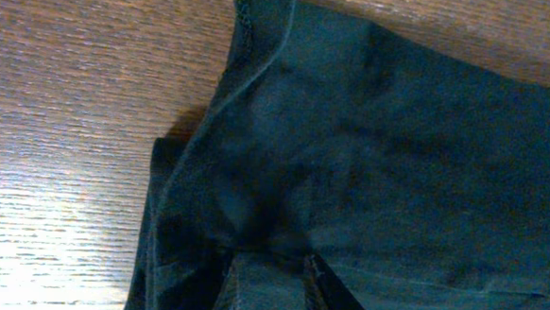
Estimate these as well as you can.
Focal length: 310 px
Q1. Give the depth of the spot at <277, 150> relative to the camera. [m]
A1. 0.107 m.

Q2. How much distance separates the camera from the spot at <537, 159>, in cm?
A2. 12.2 cm.

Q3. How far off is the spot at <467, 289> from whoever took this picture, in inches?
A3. 5.3 in.

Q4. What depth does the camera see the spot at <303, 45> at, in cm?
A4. 9.7 cm.

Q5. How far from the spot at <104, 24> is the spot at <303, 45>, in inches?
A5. 2.4 in.

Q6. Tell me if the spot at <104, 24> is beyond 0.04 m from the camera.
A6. Yes.

